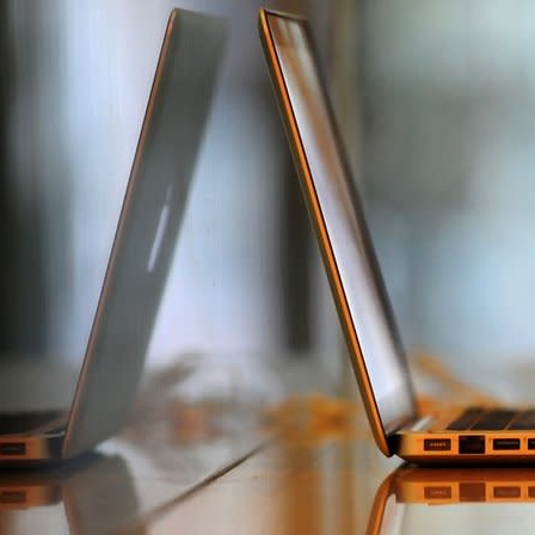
**Question:** i need the depth for the laptop screen
(Unit: millimeters)
**Answer:** 925

